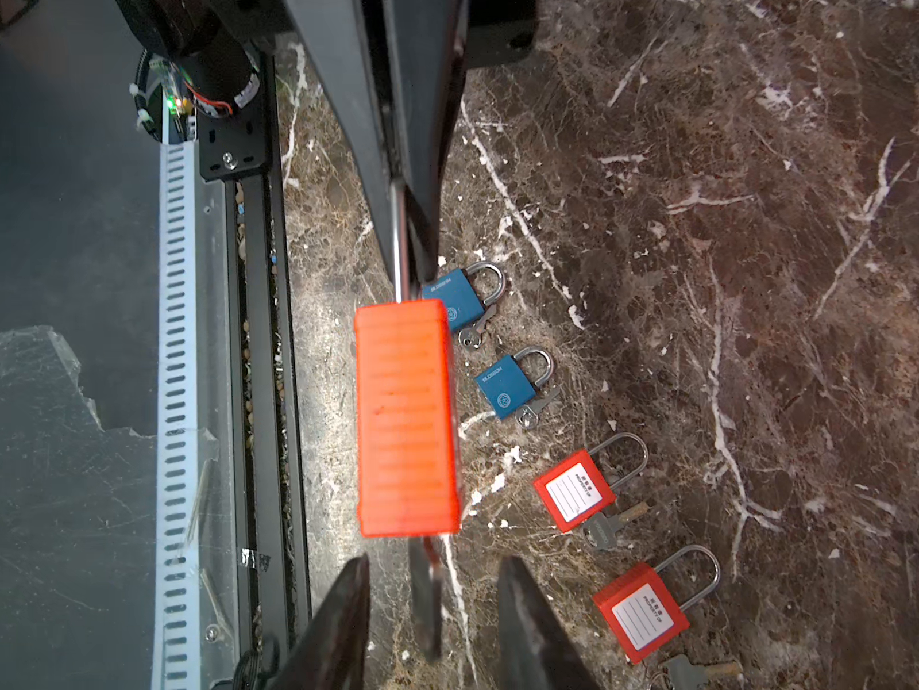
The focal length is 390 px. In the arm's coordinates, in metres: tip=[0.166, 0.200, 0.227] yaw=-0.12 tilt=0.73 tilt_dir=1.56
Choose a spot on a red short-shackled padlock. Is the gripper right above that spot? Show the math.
Red short-shackled padlock: at (643, 614)
Going straight down, the gripper lands at: (425, 577)
Error right in the image ≈ 0.127 m
Error up in the image ≈ -0.066 m
Image right, in the arm's axes = (cos(yaw), sin(yaw)) = (cos(-0.12), sin(-0.12)) = (0.993, -0.120)
Image up, in the arm's axes = (-sin(yaw), cos(yaw)) = (0.120, 0.993)
Move = error right × image right + error up × image up = 0.127 × (0.993, -0.120) + (-0.066) × (0.120, 0.993) = (0.118, -0.081) m
Goal = tip + move = (0.166, 0.200) + (0.118, -0.081) = (0.284, 0.119) m
Length of the move = √(0.118² + (-0.081)²) = 0.143 m
Lined up (within 0.02 m)? 0.143 ≥ 0.02, so no
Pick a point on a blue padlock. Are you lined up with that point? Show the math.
Blue padlock: at (509, 391)
Going straight down, the gripper lands at: (425, 577)
Error right in the image ≈ 0.046 m
Error up in the image ≈ 0.076 m
Image right, in the arm's axes = (cos(yaw), sin(yaw)) = (cos(-0.12), sin(-0.12)) = (0.993, -0.120)
Image up, in the arm's axes = (-sin(yaw), cos(yaw)) = (0.120, 0.993)
Move = error right × image right + error up × image up = 0.046 × (0.993, -0.120) + 0.076 × (0.120, 0.993) = (0.055, 0.070) m
Goal = tip + move = (0.166, 0.200) + (0.055, 0.070) = (0.221, 0.270) m
Length of the move = √(0.055² + 0.070²) = 0.089 m
Lined up (within 0.02 m)? 0.089 ≥ 0.02, so no
